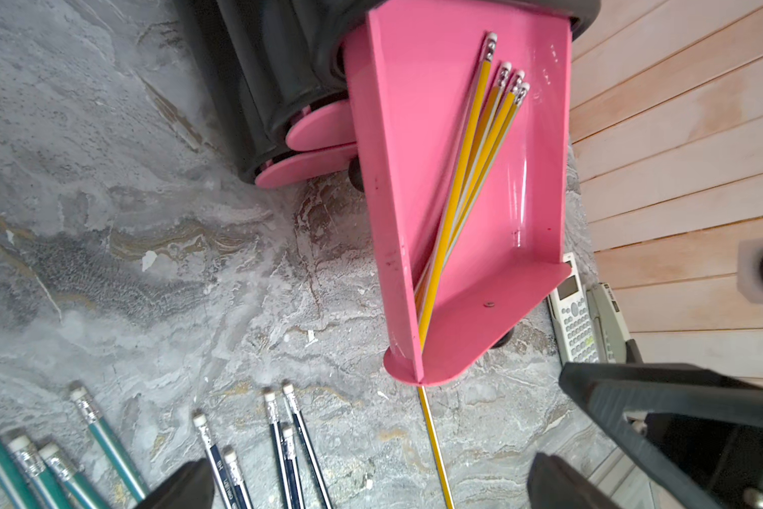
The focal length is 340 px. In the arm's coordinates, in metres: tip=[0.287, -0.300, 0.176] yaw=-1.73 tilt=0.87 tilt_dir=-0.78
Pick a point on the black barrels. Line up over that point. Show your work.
Black barrels: pixel (241, 496)
Where the gripper would land: (236, 401)
Gap right in the image: about 0.006 m
Gap up in the image: about -0.055 m
Image right, in the arm's axes = (cos(yaw), sin(yaw)) = (cos(-1.73), sin(-1.73)) = (-0.159, -0.987)
Image up, in the arm's axes = (-sin(yaw), cos(yaw)) = (0.987, -0.159)
Move = gap right * image right + gap up * image up = 0.006 * (-0.159, -0.987) + (-0.055) * (0.987, -0.159) = (-0.055, 0.003) m
New position = tip + move = (0.287, -0.300) + (-0.055, 0.003) = (0.232, -0.297) m
Distance to move = sqrt((-0.055)^2 + 0.003^2) = 0.055 m
Lined up to begin with (within 0.02 m)? 0.055 >= 0.02, so no
